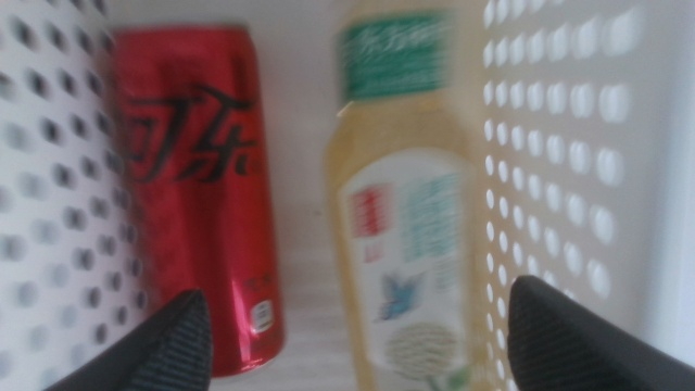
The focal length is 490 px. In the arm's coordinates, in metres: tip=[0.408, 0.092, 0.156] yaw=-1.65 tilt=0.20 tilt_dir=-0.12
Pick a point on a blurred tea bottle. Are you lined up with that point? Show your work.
Blurred tea bottle: at (406, 207)
Going straight down, the gripper lands at: (357, 240)
Error right in the image ≈ 0.019 m
Error up in the image ≈ 0.014 m
Image right, in the arm's axes = (cos(yaw), sin(yaw)) = (cos(-1.65), sin(-1.65)) = (-0.079, -0.997)
Image up, in the arm's axes = (-sin(yaw), cos(yaw)) = (0.997, -0.079)
Move = error right × image right + error up × image up = 0.019 × (-0.079, -0.997) + 0.014 × (0.997, -0.079) = (0.012, -0.020) m
Goal = tip + move = (0.408, 0.092) + (0.012, -0.020) = (0.420, 0.072) m
Distance to move = √(0.012² + (-0.020)²) = 0.023 m
Lined up (within 0.02 m)? 0.023 ≥ 0.02, so no
